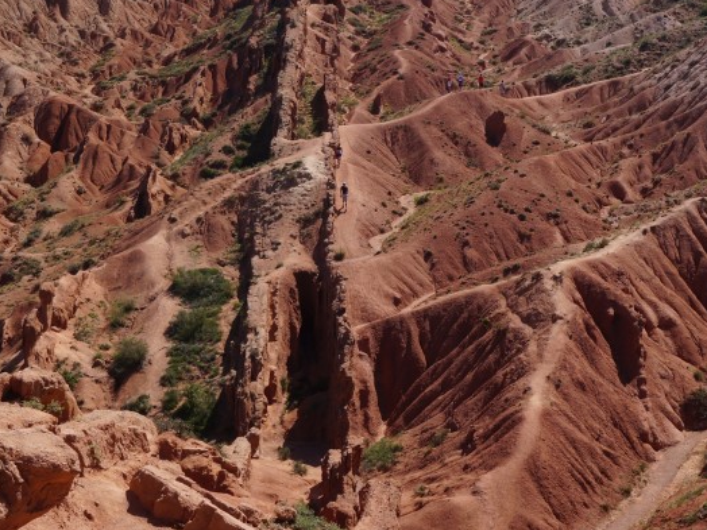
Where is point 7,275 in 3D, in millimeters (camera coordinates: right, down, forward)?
(-17760, 539, 54355)

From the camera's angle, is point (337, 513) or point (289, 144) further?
point (289, 144)

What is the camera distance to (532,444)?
34.2m

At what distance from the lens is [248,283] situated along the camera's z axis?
44635 millimetres

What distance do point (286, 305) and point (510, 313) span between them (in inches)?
356

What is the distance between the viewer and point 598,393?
3770 cm

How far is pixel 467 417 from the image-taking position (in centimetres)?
3760

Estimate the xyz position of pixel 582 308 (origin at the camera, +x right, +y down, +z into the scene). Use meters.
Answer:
(8.86, 1.67, 40.44)

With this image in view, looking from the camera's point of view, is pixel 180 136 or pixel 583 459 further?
pixel 180 136

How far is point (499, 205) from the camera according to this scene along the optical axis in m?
52.6

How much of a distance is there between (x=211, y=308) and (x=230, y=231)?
7.21m

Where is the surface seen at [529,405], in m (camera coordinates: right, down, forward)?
(5.98, 4.76, 35.59)

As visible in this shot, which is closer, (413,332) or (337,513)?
(337,513)

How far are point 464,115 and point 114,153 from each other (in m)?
26.9

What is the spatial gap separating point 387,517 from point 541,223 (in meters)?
25.8

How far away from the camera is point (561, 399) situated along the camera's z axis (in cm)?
3640

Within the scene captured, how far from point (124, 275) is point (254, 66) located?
36.8 m

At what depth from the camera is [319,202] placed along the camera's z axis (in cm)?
4969

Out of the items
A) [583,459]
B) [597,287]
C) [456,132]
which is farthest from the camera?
[456,132]

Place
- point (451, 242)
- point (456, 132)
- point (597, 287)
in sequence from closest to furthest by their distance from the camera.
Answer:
point (597, 287), point (451, 242), point (456, 132)

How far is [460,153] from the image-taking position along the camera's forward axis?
213 feet

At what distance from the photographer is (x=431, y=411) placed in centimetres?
3935

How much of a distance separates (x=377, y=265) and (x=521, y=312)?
8.19m
